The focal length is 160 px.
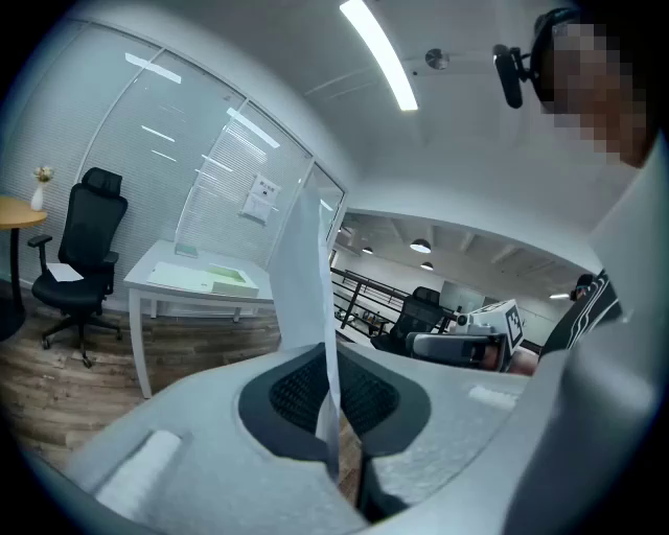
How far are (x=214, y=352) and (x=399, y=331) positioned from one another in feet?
6.993

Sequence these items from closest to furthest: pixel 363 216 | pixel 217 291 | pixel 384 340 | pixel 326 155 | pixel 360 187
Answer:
pixel 217 291
pixel 384 340
pixel 326 155
pixel 360 187
pixel 363 216

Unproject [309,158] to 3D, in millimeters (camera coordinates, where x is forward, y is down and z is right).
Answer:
(2056, -1593, -354)

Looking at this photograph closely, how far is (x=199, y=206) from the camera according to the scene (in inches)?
48.66

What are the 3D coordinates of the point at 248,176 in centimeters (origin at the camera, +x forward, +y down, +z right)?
(152.5, -102.4, -97.2)

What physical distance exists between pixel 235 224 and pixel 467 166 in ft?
11.478

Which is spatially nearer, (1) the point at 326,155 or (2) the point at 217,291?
(2) the point at 217,291

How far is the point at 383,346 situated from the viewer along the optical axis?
157.7 cm

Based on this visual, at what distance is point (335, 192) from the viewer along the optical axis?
2.757 m

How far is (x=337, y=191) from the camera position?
279.0cm

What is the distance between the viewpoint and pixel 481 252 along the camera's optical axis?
524.0 cm

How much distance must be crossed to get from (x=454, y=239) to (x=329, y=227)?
541.1 centimetres

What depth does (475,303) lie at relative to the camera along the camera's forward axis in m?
5.683

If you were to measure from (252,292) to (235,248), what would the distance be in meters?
1.148

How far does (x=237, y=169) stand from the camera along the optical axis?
1.412m

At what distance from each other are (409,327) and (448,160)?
2.805m

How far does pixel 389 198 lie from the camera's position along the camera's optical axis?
8.363ft

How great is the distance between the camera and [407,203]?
7.778 feet

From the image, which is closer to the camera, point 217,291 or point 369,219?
point 217,291

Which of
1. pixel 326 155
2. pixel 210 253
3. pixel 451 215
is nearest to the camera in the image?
pixel 210 253

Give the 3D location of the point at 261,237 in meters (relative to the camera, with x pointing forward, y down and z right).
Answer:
(1.897, -0.361, -0.919)

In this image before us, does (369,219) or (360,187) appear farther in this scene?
(369,219)

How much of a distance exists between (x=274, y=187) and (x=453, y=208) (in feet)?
8.344
